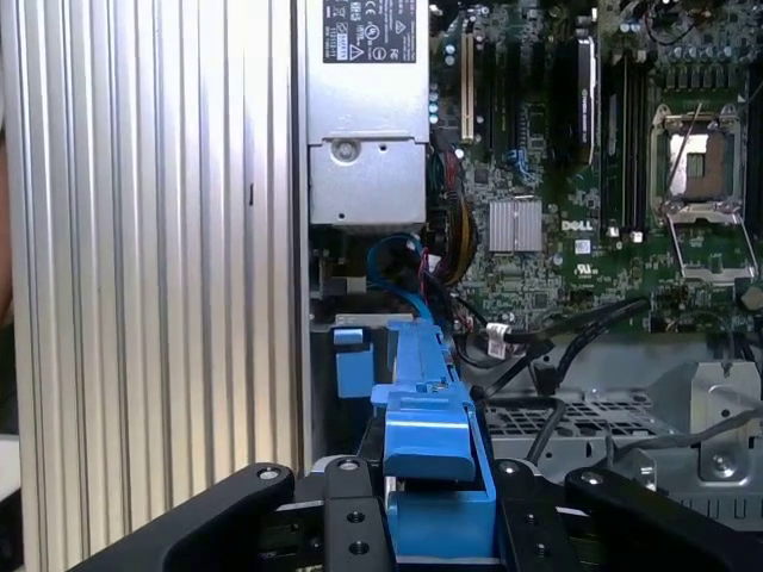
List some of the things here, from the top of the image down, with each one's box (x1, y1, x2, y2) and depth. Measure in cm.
1. corrugated metal panel: [0, 0, 302, 572]; 41.5 cm
2. green computer motherboard: [430, 0, 763, 331]; 38.0 cm
3. silver power supply: [306, 0, 429, 234]; 24.8 cm
4. corrugated metal panel: [489, 199, 542, 253]; 38.9 cm
5. black cable: [423, 271, 455, 323]; 32.3 cm
6. black cable: [557, 297, 651, 385]; 26.5 cm
7. black cable: [503, 297, 646, 344]; 39.5 cm
8. black cable: [734, 332, 758, 367]; 40.8 cm
9. black cable: [454, 336, 505, 369]; 40.8 cm
10. black cable: [472, 340, 553, 402]; 38.0 cm
11. black cable: [614, 406, 763, 462]; 28.7 cm
12. black cable: [603, 419, 615, 470]; 28.4 cm

